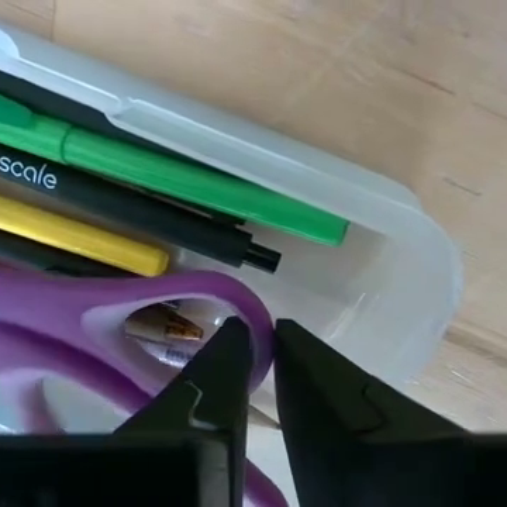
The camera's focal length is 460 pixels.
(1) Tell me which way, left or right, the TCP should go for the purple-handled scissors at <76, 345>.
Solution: left
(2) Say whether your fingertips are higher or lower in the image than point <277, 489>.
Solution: higher
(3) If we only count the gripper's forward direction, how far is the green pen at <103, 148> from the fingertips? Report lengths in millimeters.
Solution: approximately 27 mm
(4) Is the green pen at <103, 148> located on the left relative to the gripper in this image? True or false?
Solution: true
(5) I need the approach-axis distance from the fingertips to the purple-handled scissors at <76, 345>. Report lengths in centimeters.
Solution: approximately 1.2 cm
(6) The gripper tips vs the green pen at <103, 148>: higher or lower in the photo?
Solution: lower
